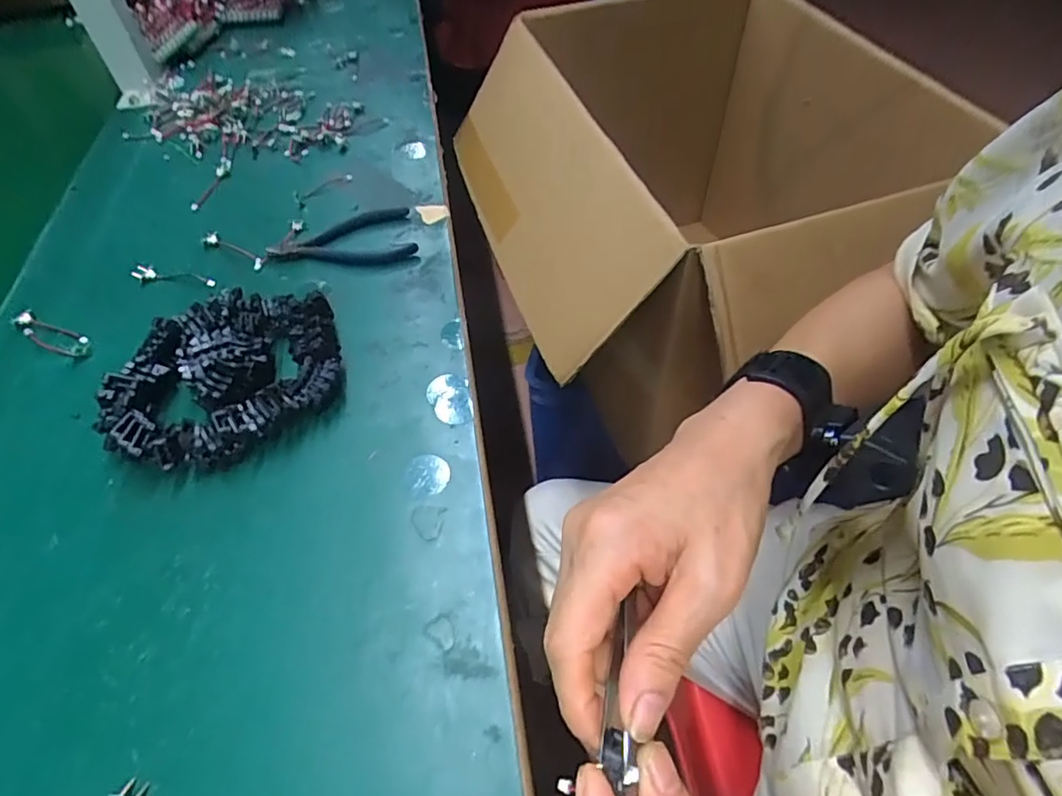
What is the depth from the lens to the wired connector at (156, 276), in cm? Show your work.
Opposite edges: (129, 272), (216, 285)
Actual size across the view: about 6.9 cm
Size in pixels = sqrt((216 - 129)^2 + (285 - 272)^2) = 88 px
Focal length: about 580 px
Distance from the camera = focal length * actual size / size in pixels = 580 * 6.9 / 88 = 45.5 cm
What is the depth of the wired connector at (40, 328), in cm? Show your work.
Opposite edges: (12, 318), (89, 353)
Actual size across the view: about 6.2 cm
Size in pixels = sqrt((89 - 12)^2 + (353 - 318)^2) = 85 px
Distance from the camera = focal length * actual size / size in pixels = 580 * 6.2 / 85 = 42.3 cm
